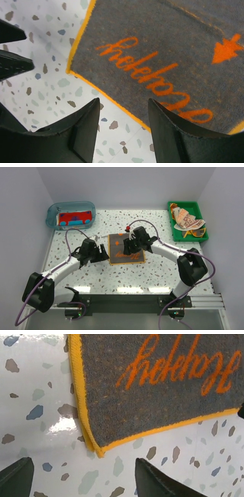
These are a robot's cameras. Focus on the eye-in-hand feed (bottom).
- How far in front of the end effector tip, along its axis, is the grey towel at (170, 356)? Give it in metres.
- Approximately 0.124 metres.
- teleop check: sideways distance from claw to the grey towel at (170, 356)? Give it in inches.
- Just about 3.3 inches to the right.
